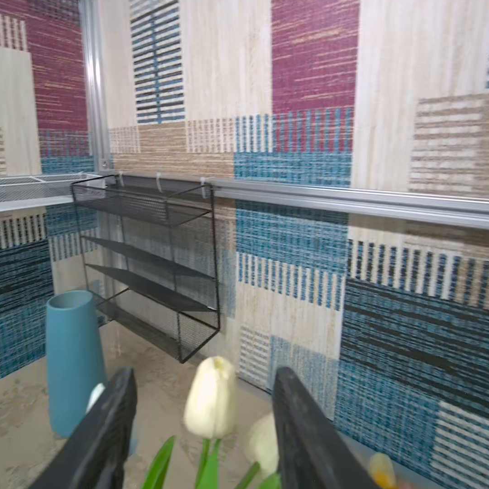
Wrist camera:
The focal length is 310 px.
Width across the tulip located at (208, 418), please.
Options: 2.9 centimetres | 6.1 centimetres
2.9 centimetres

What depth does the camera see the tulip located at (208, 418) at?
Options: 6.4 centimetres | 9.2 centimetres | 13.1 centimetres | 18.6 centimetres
18.6 centimetres

